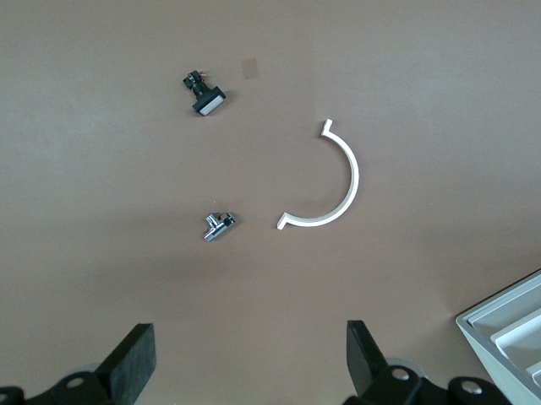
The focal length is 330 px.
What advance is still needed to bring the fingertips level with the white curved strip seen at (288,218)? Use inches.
15.3 in
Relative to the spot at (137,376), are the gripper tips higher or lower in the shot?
Higher
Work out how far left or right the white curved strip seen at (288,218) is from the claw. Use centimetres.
Right 3.6 cm
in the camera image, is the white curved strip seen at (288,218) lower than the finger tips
No
